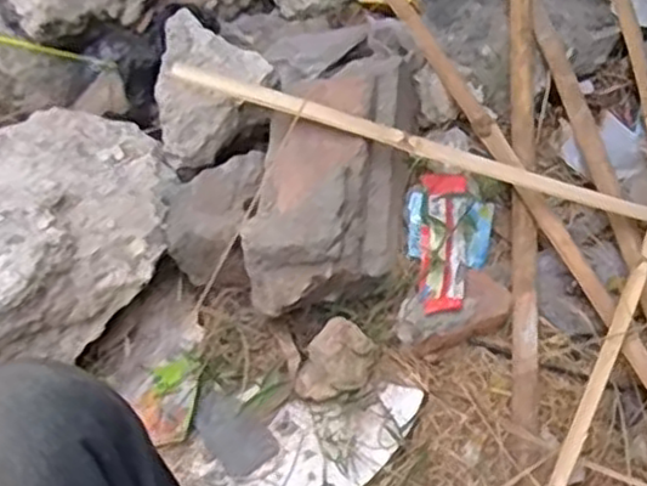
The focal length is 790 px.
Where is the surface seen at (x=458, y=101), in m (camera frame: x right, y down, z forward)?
(0.178, -0.186, 1.025)

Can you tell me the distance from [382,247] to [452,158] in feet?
0.431

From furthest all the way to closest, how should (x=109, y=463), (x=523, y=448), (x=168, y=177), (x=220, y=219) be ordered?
1. (x=168, y=177)
2. (x=220, y=219)
3. (x=523, y=448)
4. (x=109, y=463)

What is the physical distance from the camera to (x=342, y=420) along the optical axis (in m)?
0.887

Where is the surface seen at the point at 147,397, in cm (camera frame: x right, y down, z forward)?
(-19.7, 18.0, 96.7)

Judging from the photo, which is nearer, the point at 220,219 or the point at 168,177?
the point at 220,219

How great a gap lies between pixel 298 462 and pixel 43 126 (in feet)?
1.661

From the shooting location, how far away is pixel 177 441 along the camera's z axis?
0.915 metres

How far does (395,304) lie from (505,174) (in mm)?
206

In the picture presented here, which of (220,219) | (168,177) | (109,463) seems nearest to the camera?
(109,463)

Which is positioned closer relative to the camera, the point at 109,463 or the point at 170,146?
the point at 109,463

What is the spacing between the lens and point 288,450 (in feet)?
2.928

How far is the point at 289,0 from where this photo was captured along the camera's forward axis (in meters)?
1.211

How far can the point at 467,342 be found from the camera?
2.983 feet

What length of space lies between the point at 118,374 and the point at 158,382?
0.061 m

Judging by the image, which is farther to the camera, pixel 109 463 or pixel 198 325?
pixel 198 325

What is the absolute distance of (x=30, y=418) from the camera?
413mm

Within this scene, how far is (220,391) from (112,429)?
50.4 cm

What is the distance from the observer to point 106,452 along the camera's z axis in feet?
1.403

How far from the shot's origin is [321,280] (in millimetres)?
873

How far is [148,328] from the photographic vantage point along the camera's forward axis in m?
1.022

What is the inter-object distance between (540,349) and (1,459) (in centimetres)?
61.8

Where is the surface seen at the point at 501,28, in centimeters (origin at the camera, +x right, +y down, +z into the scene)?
(25.2, -30.3, 108.8)
